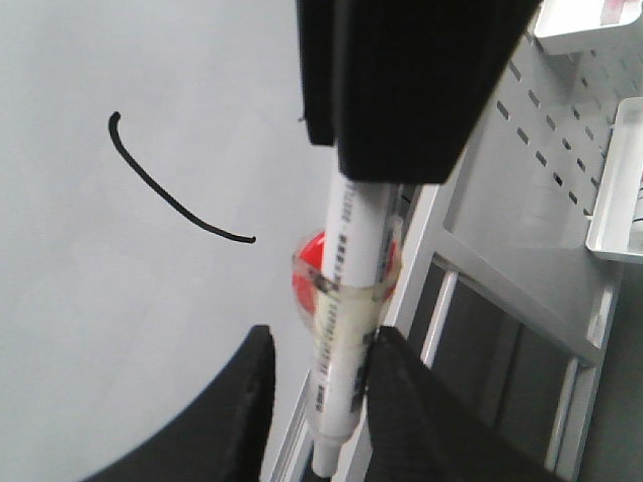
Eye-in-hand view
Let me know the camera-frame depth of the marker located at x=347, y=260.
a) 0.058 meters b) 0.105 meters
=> b) 0.105 meters
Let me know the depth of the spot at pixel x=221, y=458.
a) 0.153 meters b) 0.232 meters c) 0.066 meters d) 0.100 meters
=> c) 0.066 meters
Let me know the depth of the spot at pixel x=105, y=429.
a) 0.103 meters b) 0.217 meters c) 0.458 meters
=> b) 0.217 meters
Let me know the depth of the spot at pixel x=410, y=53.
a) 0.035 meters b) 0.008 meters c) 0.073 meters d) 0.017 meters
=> c) 0.073 meters
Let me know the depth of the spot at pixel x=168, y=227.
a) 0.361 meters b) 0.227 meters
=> b) 0.227 meters
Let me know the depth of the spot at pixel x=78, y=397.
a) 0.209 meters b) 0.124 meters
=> a) 0.209 meters
